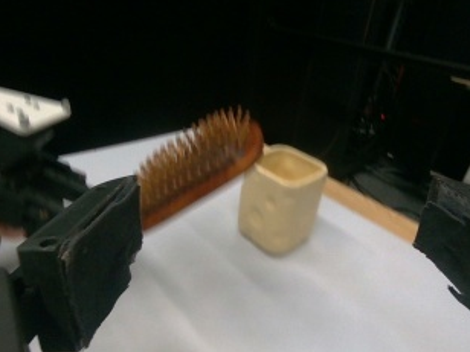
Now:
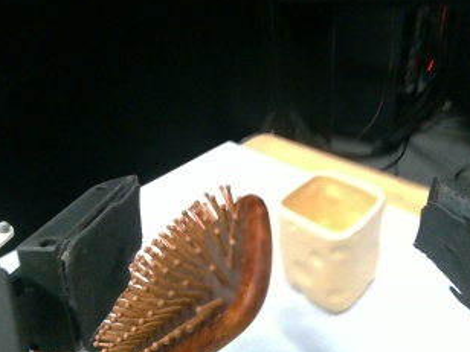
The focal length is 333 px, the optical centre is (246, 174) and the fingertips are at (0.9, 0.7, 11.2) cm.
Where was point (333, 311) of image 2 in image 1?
[273, 254]
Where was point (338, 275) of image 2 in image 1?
[283, 219]
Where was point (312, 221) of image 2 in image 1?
[272, 172]
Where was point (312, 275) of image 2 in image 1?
[262, 218]
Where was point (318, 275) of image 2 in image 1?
[267, 218]
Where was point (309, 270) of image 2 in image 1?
[261, 214]
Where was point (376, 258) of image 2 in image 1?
[312, 223]
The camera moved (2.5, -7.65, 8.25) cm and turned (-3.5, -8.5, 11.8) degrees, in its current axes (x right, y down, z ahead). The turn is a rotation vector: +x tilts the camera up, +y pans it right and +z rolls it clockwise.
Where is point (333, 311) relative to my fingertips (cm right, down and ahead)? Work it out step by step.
Match in image 1: (273, 254)
Lens distortion: small
Corrected for the turn = (273, 254) rotated by (3.5, 8.5, -11.8) degrees = (337, 222)
Disparity in y = 222 - 311 = -89 px
Pixels from centre = 222 - 174 = 48 px
Depth = (focal length · move down - pixels from centre · move ahead) / disparity = (333 · (-7.65) - 48 · 8.25) / (-89) = (-2547.45 - 396) / (-89) = -2943.45 / (-89) = 33.1 cm
Right of the camera = (x - centre x) · depth / focal length = (333 - 246) · 33.1 / 333 = 8.6 cm
Down from the camera = (y - centre y) · depth / focal length = (311 - 174) · 33.1 / 333 = 13.6 cm
Offset = (right, down, depth) - fingertips = (8.6, 13.6, 33.1) - (0.9, 0.7, 11.2) = (7.7, 12.9, 21.9) cm
Between the fingers? no
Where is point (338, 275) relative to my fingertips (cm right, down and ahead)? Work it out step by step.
Match in image 1: (283, 219)
Lens distortion: small
Corrected for the turn = (283, 219) rotated by (3.5, 8.5, -11.8) degrees = (340, 186)
Disparity in y = 186 - 275 = -89 px
Pixels from centre = 186 - 174 = 12 px
Depth = (focal length · move down - pixels from centre · move ahead) / disparity = (333 · (-7.65) - 12 · 8.25) / (-89) = (-2547.45 - 99) / (-89) = -2646.45 / (-89) = 29.7 cm
Right of the camera = (x - centre x) · depth / focal length = (338 - 246) · 29.7 / 333 = 8.2 cm
Down from the camera = (y - centre y) · depth / focal length = (275 - 174) · 29.7 / 333 = 9.0 cm
Offset = (right, down, depth) - fingertips = (8.2, 9.0, 29.7) - (0.9, 0.7, 11.2) = (7.3, 8.3, 18.5) cm
Between the fingers? no
